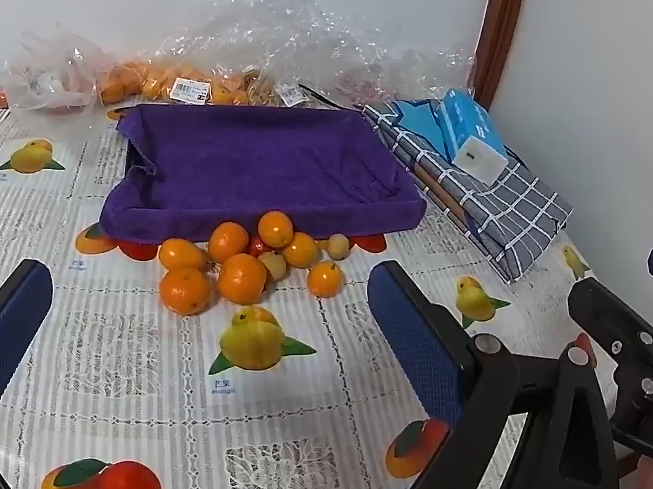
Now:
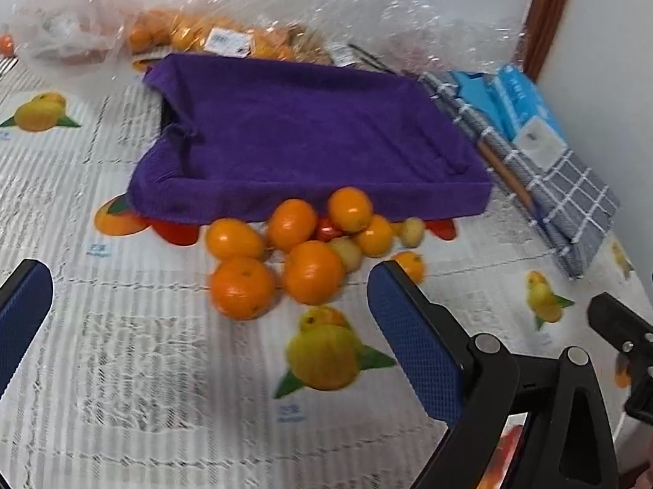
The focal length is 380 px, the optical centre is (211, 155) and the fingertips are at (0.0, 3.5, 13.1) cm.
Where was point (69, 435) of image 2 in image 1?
[53, 399]
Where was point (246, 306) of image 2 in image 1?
[185, 303]
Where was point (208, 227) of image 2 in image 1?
[161, 245]
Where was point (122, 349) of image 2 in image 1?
[94, 336]
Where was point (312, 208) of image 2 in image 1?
[243, 229]
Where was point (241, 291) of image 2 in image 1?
[182, 291]
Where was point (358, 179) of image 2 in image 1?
[293, 204]
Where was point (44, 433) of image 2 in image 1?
[35, 399]
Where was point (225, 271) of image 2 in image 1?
[170, 277]
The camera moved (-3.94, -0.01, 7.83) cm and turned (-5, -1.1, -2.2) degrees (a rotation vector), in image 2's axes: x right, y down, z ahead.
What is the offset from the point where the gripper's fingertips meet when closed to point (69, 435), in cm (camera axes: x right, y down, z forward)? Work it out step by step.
In image 1: (53, 399)
Lens distortion: too large to triangulate
Depth ≈ 15.8 cm
Right of the camera ≈ -7.9 cm
Down from the camera ≈ 15.7 cm
From the fingertips = (right, down, depth) − fingertips = (-7.9, 15.7, 15.8) − (0.0, 3.5, 13.1) = (-7.9, 12.2, 2.7) cm
Is that point where the fingertips would close? no
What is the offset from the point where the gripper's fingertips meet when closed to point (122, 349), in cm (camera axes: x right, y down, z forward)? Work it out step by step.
In image 1: (94, 336)
Lens distortion: too large to triangulate
Depth ≈ 20.5 cm
Right of the camera ≈ -5.4 cm
Down from the camera ≈ 11.8 cm
From the fingertips = (right, down, depth) − fingertips = (-5.4, 11.8, 20.5) − (0.0, 3.5, 13.1) = (-5.4, 8.3, 7.4) cm
Is that point where the fingertips would close? no
